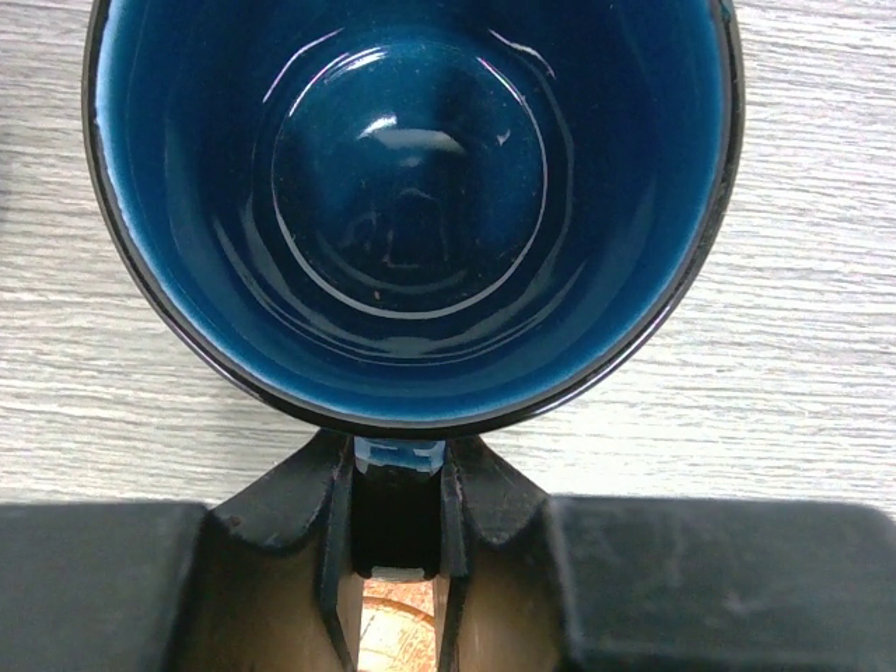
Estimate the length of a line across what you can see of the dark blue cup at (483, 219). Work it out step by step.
True size ~ 9.1 cm
Endpoints: (107, 219), (720, 219)
Size in the image = 720 - 107 = 613 px
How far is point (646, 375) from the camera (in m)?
0.187
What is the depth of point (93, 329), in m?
0.173
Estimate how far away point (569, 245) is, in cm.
13.7
